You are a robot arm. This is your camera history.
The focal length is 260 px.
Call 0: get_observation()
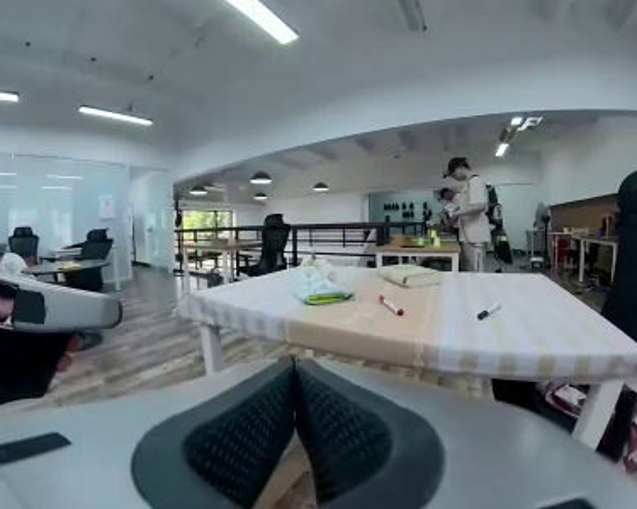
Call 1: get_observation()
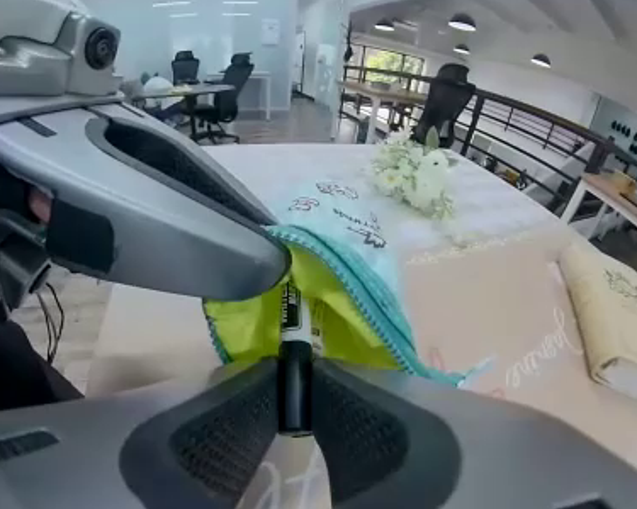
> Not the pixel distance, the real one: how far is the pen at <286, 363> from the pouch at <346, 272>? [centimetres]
5
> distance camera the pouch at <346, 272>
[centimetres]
10
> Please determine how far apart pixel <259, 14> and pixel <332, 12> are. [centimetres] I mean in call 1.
135
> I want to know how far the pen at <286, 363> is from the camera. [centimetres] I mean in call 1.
11
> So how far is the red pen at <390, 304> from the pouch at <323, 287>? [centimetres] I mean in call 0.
22
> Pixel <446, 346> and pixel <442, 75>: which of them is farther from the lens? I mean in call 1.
pixel <442, 75>
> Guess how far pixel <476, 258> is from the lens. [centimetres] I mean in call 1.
32
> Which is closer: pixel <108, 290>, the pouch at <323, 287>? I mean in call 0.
pouch at <323, 287>
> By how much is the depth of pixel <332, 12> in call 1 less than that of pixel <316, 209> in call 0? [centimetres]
219
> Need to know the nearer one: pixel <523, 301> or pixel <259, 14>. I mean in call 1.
pixel <523, 301>
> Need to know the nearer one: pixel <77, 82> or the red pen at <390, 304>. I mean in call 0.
red pen at <390, 304>
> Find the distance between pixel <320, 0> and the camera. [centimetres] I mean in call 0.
230
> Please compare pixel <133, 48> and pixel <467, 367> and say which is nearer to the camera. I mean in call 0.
pixel <467, 367>
